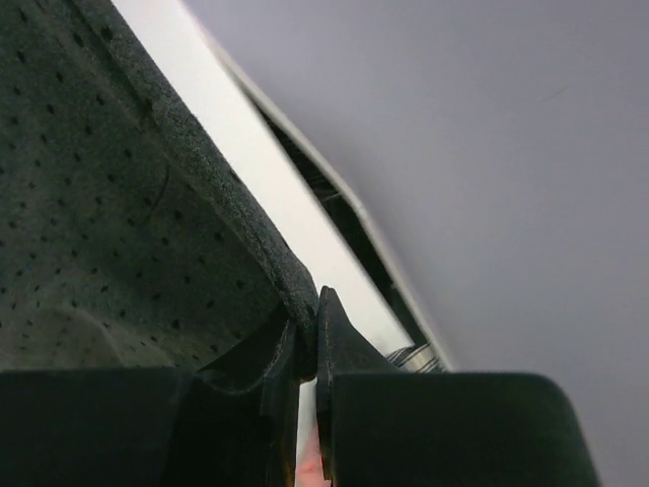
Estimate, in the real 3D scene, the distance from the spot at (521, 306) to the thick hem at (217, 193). 0.511 metres
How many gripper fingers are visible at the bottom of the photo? There are two gripper fingers visible.
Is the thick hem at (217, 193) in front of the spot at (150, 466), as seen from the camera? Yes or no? No
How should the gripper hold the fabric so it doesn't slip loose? Pinch it firmly by its thick edge.
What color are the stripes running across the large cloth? It has small dark dots, not stripes.
